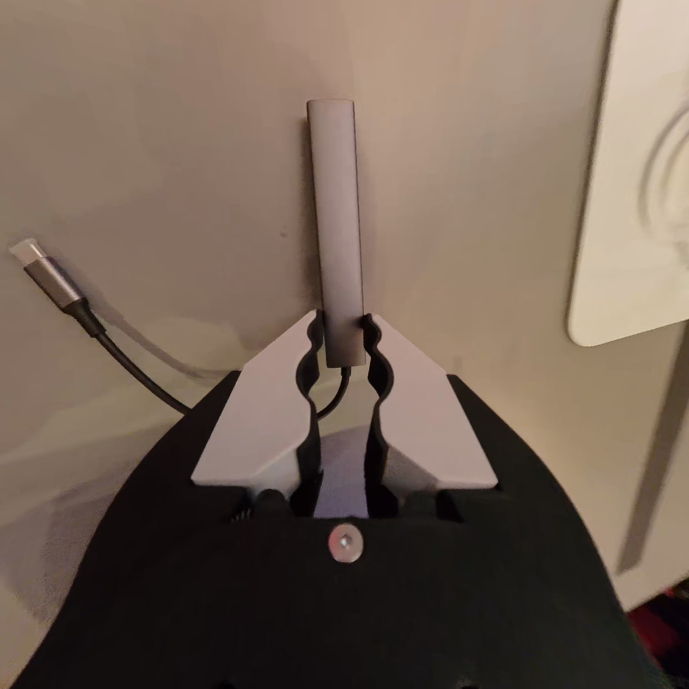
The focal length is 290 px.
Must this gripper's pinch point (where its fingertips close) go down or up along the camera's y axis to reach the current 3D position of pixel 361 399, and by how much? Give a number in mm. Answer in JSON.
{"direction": "down", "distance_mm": 53}

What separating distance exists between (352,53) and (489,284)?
144 millimetres

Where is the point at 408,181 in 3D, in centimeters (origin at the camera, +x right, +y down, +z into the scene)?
(3.5, -8.9, 15.7)

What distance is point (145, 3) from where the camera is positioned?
11.1cm

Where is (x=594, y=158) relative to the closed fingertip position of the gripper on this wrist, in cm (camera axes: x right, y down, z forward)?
(15.4, -10.0, 2.7)

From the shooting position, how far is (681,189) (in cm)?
19.4

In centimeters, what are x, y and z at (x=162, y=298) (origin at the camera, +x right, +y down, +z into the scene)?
(-9.1, -2.3, 14.5)

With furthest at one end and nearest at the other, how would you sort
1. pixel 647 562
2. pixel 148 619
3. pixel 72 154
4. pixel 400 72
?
1. pixel 647 562
2. pixel 400 72
3. pixel 72 154
4. pixel 148 619

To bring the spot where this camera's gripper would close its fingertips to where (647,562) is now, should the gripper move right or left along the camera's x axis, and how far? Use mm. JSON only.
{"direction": "right", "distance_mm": 430}

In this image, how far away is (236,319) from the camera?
0.516 ft

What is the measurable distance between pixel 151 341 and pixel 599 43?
292 mm

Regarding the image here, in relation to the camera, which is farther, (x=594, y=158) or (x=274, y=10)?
(x=594, y=158)

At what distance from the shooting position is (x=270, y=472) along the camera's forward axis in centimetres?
6.5

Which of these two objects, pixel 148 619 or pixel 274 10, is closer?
pixel 148 619

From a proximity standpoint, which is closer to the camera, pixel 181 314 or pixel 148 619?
pixel 148 619

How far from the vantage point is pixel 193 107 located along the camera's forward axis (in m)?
0.12

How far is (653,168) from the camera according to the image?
18.6 centimetres

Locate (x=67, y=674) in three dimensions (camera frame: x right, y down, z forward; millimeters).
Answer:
(-36, 42, 37)

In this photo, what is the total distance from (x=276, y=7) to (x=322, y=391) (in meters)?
0.18

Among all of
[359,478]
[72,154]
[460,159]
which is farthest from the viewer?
[359,478]

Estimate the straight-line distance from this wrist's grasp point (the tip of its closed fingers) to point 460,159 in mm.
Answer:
109

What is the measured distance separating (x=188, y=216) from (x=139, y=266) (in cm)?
3.3

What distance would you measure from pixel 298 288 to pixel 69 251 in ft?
0.34

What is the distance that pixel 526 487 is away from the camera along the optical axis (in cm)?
6.2

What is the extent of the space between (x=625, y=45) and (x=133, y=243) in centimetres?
28.1

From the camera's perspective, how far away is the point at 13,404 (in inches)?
5.57

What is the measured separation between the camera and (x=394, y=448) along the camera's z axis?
0.07 meters
